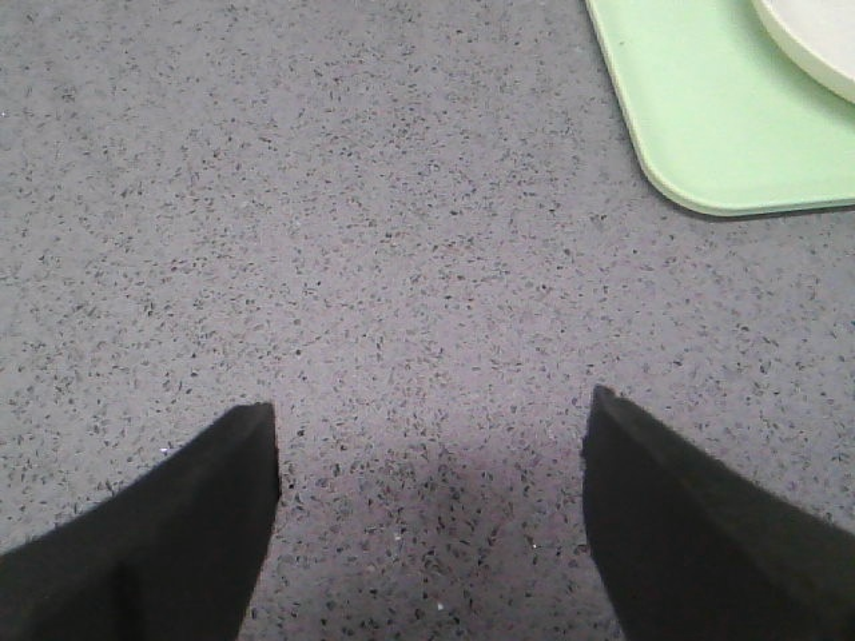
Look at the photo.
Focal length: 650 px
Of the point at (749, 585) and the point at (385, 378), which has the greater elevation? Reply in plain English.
The point at (749, 585) is higher.

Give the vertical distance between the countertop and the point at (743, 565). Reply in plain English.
Its height is 16.7 centimetres.

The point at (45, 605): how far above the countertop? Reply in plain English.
It's 17.8 centimetres up.

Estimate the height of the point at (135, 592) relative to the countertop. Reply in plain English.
Its height is 16.6 centimetres.

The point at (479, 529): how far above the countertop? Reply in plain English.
Its height is 0.0 centimetres.

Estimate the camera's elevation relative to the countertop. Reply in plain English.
The camera is at 24.2 centimetres.

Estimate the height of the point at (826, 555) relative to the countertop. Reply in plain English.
Its height is 17.0 centimetres.

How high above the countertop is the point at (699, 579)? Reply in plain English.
Its height is 15.8 centimetres.

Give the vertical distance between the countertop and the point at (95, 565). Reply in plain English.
Its height is 17.2 centimetres.

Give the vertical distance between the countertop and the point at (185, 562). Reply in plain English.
Its height is 15.7 centimetres.

